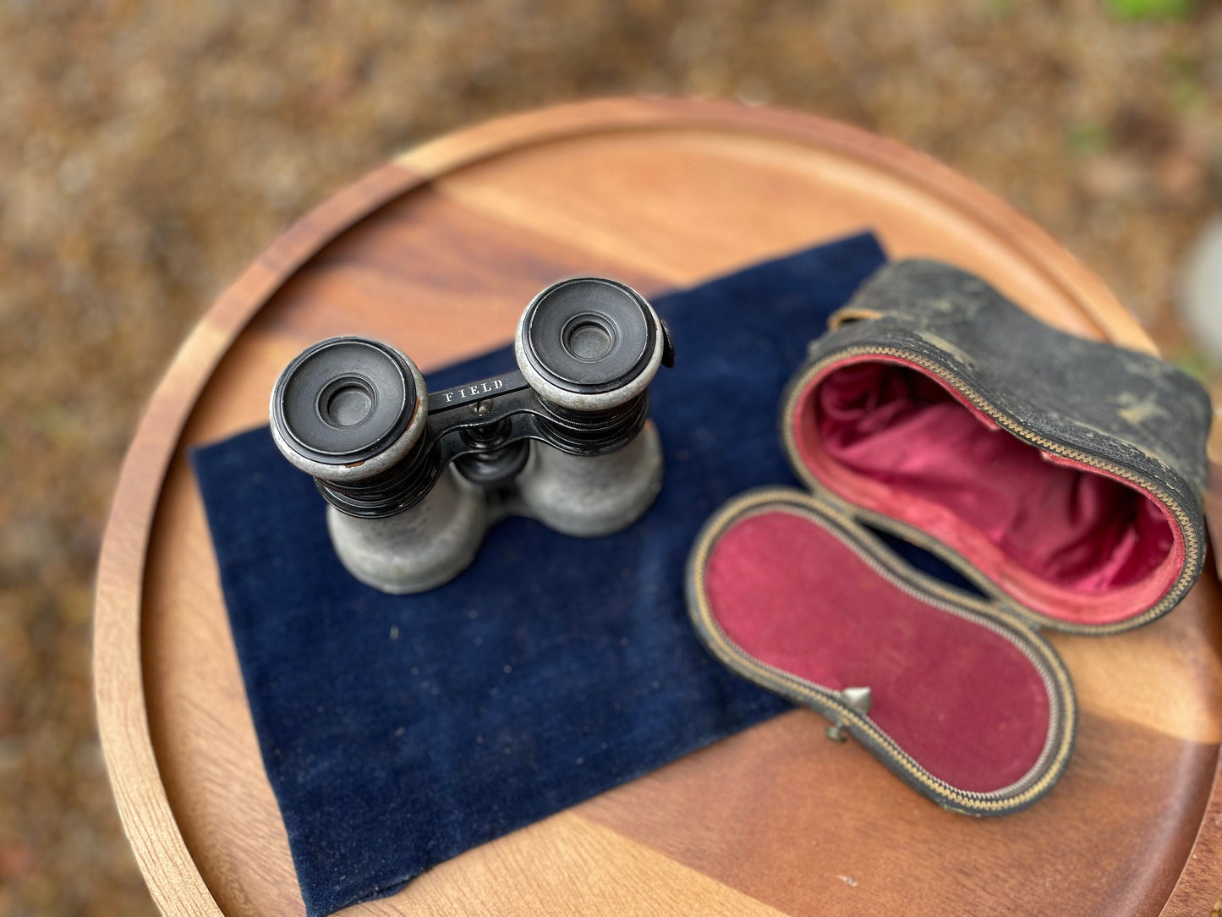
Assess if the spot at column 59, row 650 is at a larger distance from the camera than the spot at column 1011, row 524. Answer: yes
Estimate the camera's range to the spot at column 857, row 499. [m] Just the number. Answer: 0.345
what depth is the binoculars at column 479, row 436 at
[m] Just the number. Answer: 0.303
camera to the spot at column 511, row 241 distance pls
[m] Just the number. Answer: 0.382
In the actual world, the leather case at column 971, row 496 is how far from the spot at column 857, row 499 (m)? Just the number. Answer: 0.033
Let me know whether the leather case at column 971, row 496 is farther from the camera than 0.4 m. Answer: no
